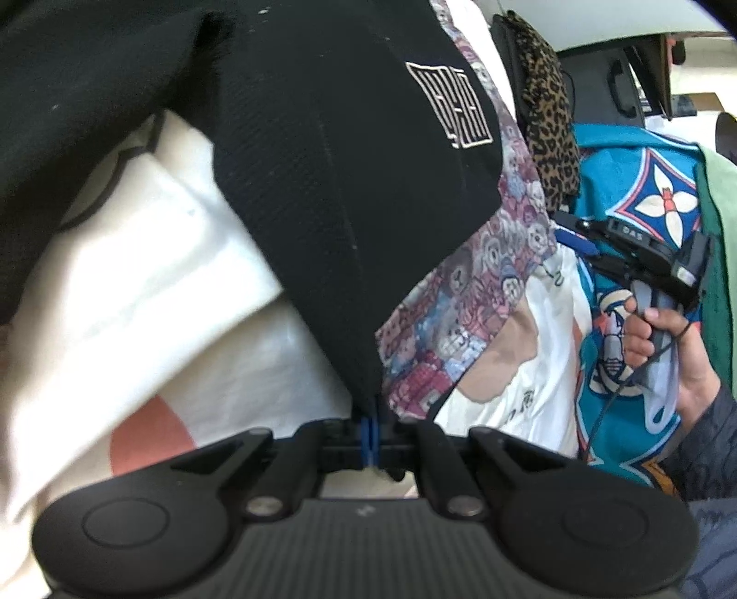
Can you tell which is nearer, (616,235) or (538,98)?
(616,235)

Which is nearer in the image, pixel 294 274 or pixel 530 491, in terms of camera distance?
pixel 530 491

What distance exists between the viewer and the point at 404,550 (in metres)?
0.047

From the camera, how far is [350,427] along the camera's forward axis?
0.342ft

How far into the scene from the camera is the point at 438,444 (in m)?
0.085

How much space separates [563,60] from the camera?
582 mm

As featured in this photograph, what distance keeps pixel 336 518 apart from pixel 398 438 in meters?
0.046

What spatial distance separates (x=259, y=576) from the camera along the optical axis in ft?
0.129

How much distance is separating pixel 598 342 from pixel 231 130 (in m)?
0.678

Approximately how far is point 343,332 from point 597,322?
63.4 cm

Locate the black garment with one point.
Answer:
(332, 176)

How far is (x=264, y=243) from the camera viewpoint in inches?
4.23

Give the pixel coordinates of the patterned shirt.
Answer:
(465,295)

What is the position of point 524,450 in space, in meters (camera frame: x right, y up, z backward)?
(0.042, -0.036, -0.080)

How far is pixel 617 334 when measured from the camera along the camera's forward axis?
509 millimetres

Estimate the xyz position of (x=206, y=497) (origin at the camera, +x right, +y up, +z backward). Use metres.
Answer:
(-0.033, -0.037, -0.056)

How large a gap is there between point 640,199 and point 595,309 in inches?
9.55

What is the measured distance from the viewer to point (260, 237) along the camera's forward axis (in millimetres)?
107

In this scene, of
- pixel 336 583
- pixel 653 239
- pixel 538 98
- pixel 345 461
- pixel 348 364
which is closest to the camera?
pixel 336 583
